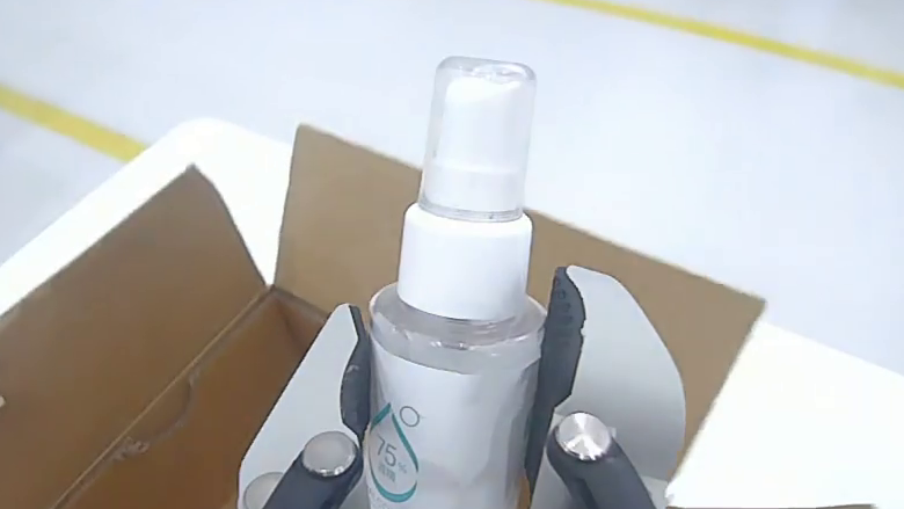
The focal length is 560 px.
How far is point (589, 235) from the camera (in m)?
0.29
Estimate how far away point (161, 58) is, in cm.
203.1
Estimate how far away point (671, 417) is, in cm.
9.5
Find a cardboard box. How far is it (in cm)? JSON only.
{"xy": [108, 422], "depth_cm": 33.0}
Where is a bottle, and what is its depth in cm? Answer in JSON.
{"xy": [459, 328], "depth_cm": 11.1}
